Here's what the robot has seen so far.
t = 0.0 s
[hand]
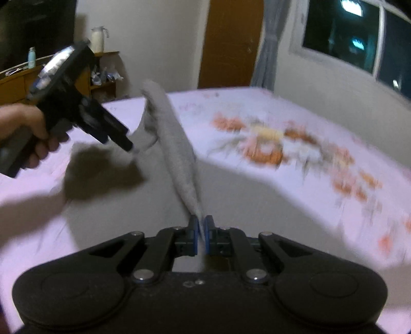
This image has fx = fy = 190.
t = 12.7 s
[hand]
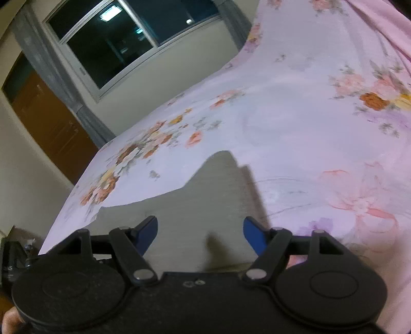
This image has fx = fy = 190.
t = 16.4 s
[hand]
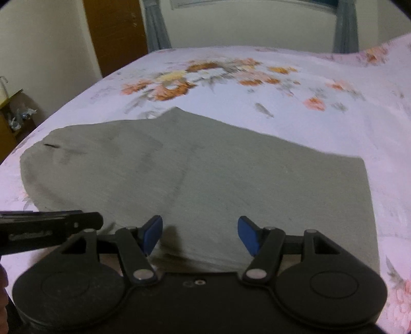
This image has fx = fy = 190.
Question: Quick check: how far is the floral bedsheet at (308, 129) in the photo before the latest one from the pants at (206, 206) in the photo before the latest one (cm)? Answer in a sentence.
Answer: The distance from the floral bedsheet at (308, 129) in the photo before the latest one to the pants at (206, 206) in the photo before the latest one is 21 cm.

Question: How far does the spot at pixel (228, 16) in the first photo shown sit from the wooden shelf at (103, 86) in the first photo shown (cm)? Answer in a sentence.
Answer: The distance from the wooden shelf at (103, 86) in the first photo shown to the spot at pixel (228, 16) in the first photo shown is 172 cm.

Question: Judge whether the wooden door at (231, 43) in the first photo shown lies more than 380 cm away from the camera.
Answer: No

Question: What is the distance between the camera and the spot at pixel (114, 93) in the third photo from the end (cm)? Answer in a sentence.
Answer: The spot at pixel (114, 93) in the third photo from the end appears at a camera distance of 183 cm.

